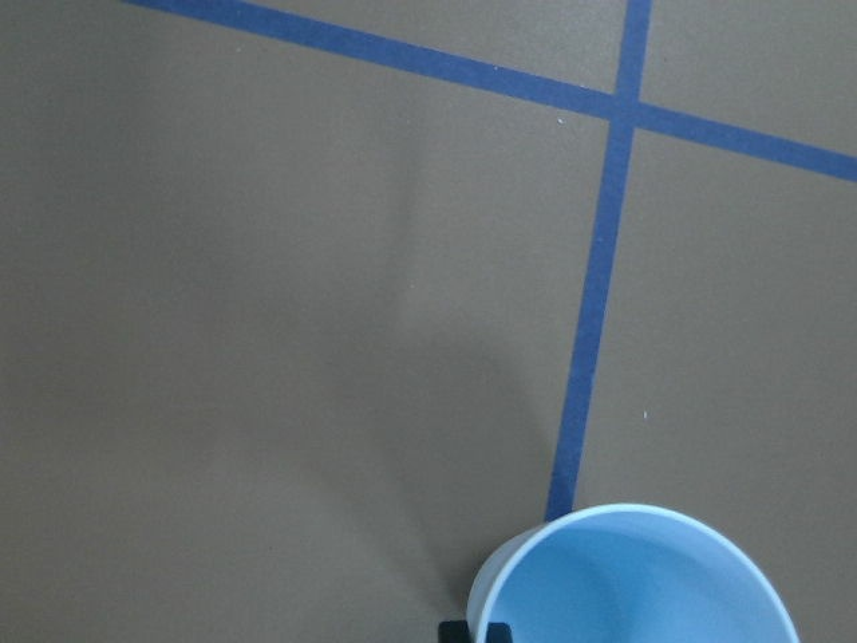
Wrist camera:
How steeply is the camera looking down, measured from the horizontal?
Approx. 81°.
